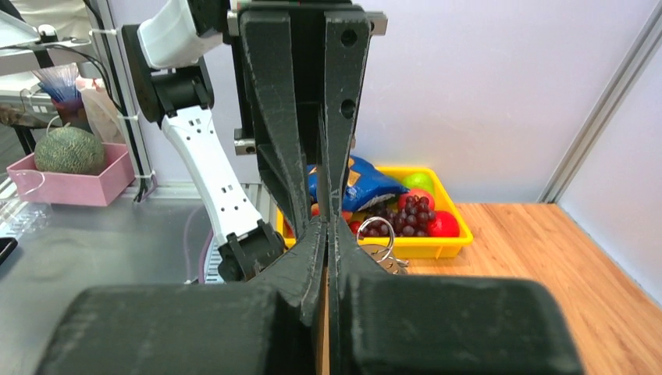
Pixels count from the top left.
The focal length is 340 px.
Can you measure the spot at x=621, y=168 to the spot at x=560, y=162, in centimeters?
That's roughly 14 cm.

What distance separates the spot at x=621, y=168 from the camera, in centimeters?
That's 72 cm.

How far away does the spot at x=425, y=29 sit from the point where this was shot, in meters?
Roughly 0.64 m.

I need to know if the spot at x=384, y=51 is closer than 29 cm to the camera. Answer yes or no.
no

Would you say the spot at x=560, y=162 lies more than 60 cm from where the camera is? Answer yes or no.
yes

